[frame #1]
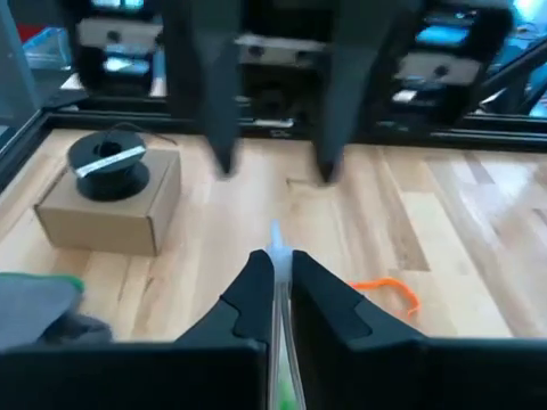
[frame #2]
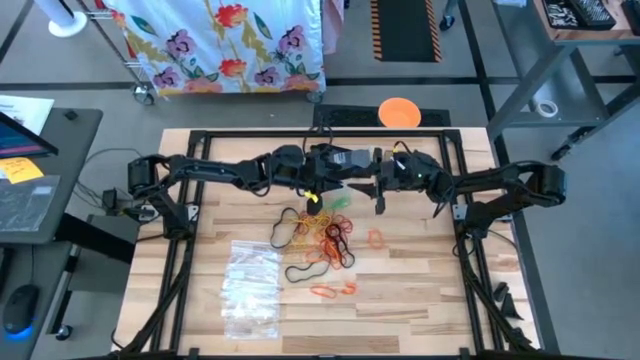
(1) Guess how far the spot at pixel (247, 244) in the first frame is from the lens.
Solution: Maybe 36.2 cm.
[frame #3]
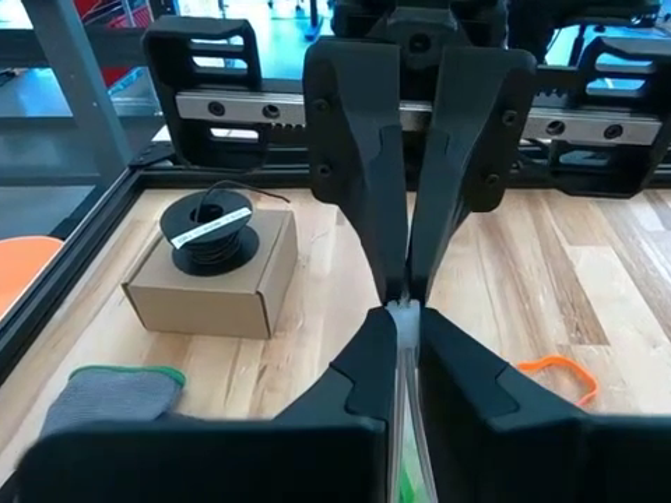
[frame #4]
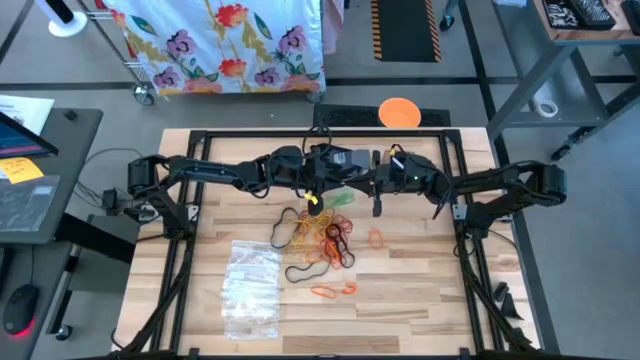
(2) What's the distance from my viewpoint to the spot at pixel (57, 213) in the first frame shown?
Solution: 30.8 cm, roughly.
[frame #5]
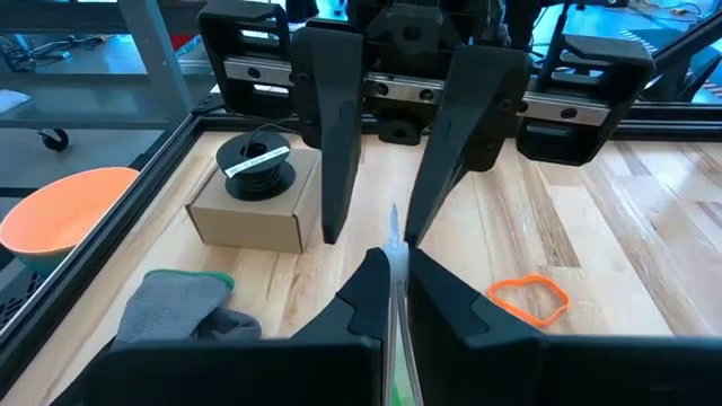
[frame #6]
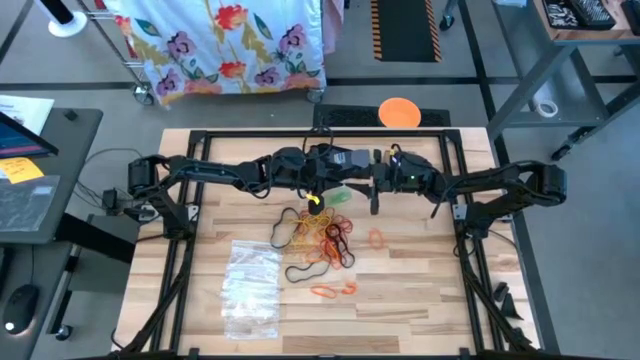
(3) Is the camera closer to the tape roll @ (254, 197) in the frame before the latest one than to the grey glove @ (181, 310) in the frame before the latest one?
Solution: no
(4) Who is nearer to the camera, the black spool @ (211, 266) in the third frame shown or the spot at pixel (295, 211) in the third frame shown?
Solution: Looks like the black spool @ (211, 266) in the third frame shown.
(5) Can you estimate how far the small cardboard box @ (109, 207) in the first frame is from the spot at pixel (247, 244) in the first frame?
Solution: Best guess: 13.2 cm.
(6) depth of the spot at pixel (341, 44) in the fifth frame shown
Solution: 14.0 cm, roughly.
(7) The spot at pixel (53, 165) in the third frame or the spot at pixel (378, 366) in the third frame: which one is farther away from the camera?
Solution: The spot at pixel (53, 165) in the third frame is the farther one.
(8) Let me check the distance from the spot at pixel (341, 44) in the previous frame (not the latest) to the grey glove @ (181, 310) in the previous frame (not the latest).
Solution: Looks like 23.8 cm.
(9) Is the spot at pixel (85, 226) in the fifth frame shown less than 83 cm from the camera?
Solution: yes
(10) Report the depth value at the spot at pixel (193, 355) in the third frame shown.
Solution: It's about 34.8 cm away.
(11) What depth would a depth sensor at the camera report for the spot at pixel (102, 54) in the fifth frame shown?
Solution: It's 295.6 cm away.
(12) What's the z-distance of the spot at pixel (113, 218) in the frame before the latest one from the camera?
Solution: I'd estimate 36.9 cm.
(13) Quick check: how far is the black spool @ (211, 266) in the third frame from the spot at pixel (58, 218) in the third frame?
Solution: It's about 194.5 cm.
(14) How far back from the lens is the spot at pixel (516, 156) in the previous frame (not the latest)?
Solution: Its depth is about 46.4 cm.
